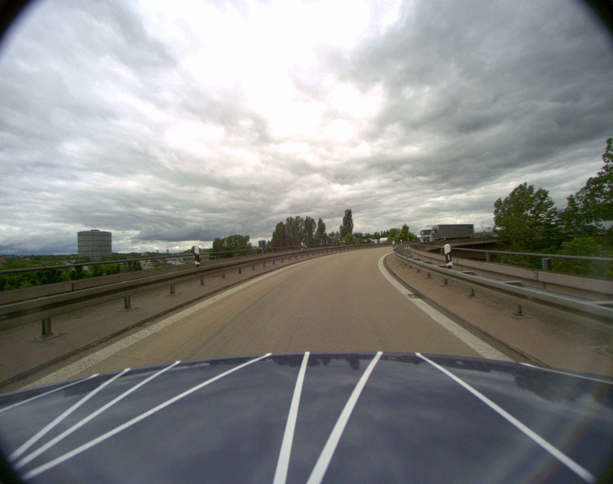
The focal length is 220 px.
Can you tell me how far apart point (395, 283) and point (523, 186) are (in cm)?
5830

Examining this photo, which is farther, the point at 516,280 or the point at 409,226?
the point at 409,226

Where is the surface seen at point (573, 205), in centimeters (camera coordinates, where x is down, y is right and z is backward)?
(-777, 5273, -4271)

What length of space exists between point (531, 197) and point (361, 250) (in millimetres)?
40991

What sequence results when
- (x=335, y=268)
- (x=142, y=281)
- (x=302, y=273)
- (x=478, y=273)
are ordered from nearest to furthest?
(x=142, y=281) → (x=478, y=273) → (x=302, y=273) → (x=335, y=268)

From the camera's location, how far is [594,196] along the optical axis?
38.3m

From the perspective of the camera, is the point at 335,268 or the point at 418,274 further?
the point at 335,268

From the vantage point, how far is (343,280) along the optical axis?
8.85 meters

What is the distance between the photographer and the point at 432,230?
4584cm

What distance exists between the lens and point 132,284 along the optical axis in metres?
5.76

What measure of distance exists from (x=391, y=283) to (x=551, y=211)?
5862 cm

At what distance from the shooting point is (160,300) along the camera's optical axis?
6.01 meters

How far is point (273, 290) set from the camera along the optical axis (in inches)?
290

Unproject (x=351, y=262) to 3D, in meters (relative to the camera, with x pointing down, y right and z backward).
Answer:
(1.31, 3.15, -15.52)

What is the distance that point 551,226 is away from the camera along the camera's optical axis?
4452 centimetres

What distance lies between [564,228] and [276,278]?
60.2m

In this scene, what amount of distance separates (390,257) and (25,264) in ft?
166

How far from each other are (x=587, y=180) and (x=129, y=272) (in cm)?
11269

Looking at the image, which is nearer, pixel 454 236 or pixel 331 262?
pixel 331 262

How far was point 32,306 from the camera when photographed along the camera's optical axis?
3870 millimetres

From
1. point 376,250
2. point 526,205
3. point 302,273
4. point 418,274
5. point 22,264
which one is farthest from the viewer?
point 526,205

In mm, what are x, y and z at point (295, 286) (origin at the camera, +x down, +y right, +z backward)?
(1578, -463, -8004)

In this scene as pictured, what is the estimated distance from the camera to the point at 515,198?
45.1 meters
